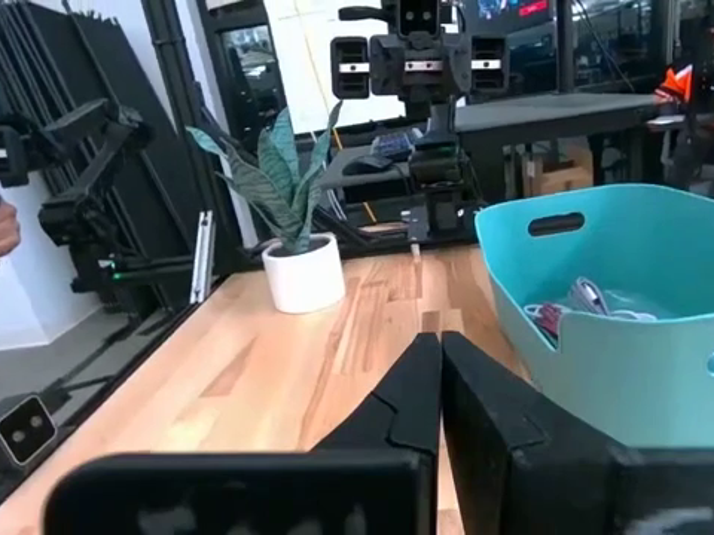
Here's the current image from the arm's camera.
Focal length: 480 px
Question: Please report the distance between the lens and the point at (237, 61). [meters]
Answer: About 3.246 meters.

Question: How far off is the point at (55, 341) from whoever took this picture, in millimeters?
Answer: About 2709 millimeters.

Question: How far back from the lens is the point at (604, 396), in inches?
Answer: About 10.3 inches.

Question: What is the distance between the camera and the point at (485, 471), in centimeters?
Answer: About 6.8 centimeters.

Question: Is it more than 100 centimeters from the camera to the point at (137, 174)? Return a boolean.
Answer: True

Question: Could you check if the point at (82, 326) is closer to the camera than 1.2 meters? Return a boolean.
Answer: False

